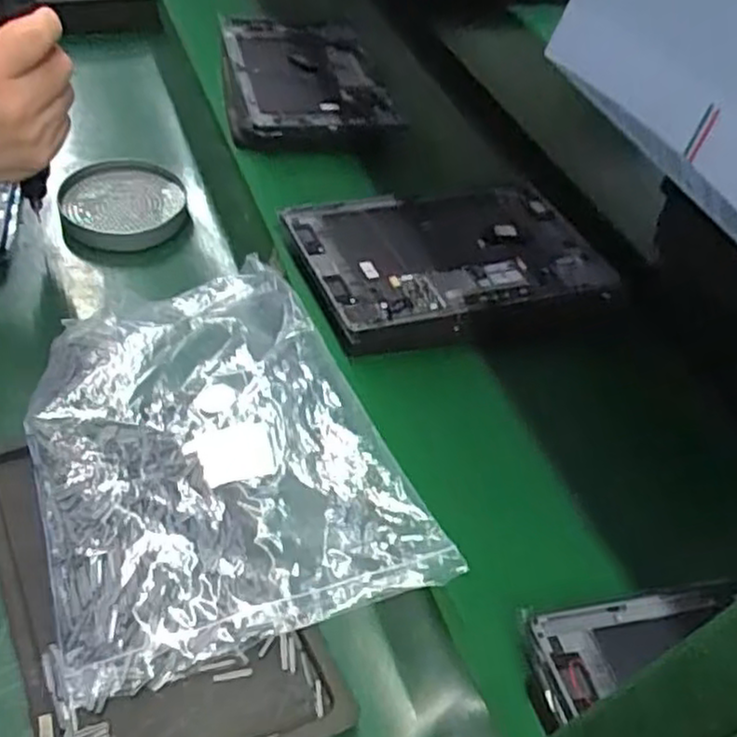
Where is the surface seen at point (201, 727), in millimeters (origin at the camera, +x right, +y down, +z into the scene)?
(-86, 185, 336)

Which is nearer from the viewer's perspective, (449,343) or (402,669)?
(402,669)

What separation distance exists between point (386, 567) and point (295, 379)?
0.483 feet

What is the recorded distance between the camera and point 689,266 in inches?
25.93

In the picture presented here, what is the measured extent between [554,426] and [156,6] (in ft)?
2.27

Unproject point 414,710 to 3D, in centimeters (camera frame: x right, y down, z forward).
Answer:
(2.3, 18.9, 37.8)

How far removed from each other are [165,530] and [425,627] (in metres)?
0.16

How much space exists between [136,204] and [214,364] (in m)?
0.22

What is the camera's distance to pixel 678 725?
20.4 cm

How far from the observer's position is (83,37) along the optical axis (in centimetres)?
84.1

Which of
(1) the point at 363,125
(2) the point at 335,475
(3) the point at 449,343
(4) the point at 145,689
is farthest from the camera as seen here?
(1) the point at 363,125

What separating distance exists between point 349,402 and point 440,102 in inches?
17.81

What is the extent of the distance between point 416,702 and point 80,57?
2.605 ft

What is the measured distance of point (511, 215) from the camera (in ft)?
2.38

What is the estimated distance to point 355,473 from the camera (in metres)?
0.45

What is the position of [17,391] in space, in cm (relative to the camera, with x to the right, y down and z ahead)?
(-25.2, 1.7, 47.7)

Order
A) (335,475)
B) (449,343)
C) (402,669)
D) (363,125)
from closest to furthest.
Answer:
(402,669)
(335,475)
(449,343)
(363,125)

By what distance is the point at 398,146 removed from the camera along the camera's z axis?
78.3 centimetres

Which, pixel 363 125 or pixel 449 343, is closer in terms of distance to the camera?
pixel 449 343

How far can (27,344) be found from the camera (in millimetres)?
527

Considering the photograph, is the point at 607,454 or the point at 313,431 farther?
the point at 607,454

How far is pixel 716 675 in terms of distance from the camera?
0.633ft

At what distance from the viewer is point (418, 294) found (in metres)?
0.61
